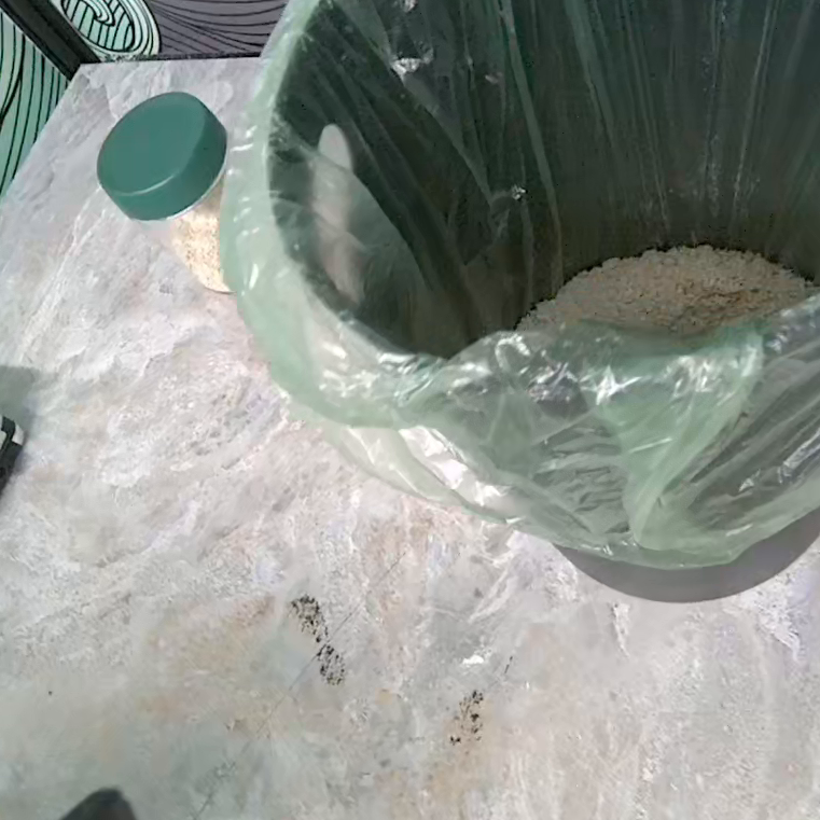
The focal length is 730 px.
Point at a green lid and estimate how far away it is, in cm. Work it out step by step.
Position in the image: (163, 148)
Opposite edges: (116, 203), (209, 110)
Span in the image = √((209 − 116)² + (203 − 110)²) = 132 px
Actual span ≈ 8.0 cm
Distance from the camera = focal length × actual span / span in the image = 730 × 8.0 / 132 = 44.2 cm
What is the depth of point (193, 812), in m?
0.396
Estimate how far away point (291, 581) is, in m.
0.434
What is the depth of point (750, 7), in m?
0.268
